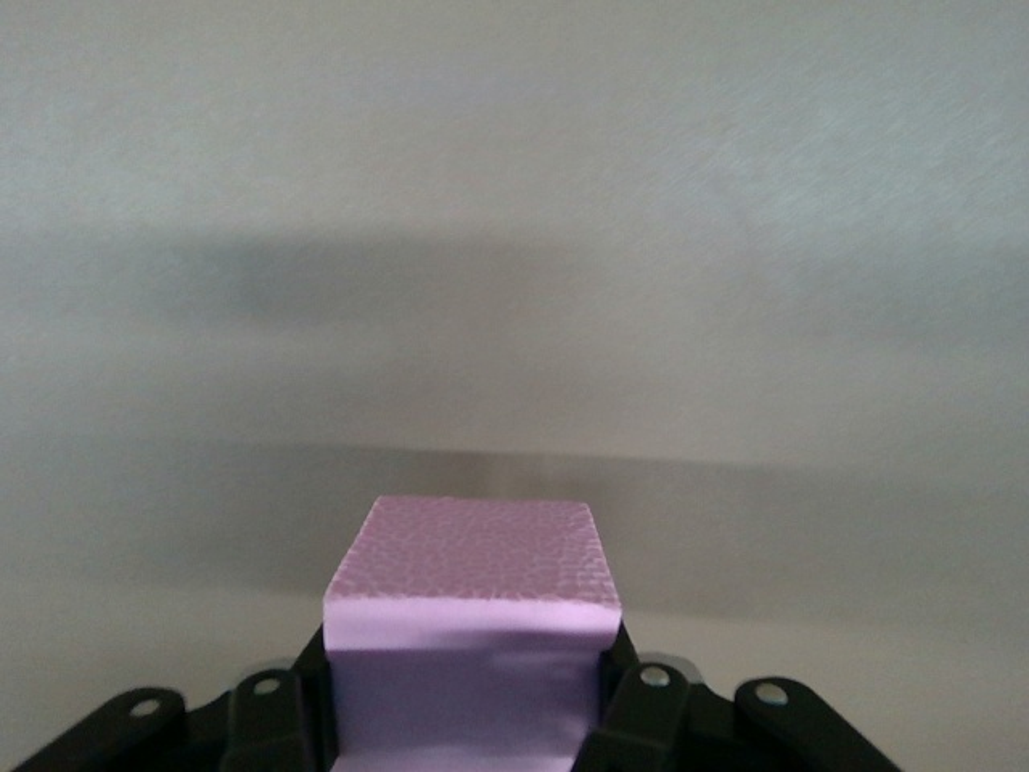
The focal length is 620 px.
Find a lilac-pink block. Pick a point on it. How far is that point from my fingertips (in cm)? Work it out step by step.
Where the fingertips would meet: at (477, 615), depth ≈ 16.4 cm
Lilac-pink block: at (473, 611), depth ≈ 11.8 cm
Forward = object depth - fingertip depth = 11.8 - 16.4 = -4.6 cm
Right of the fingertips ≈ 0.2 cm
Down from the fingertips ≈ -1.7 cm
Total distance = √(forward² + right² + down²) = √((-4.6)² + 0.2² + (-1.7)²) = 4.9 cm
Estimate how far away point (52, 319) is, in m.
0.237
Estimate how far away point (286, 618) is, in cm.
26.0
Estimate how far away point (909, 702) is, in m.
0.247
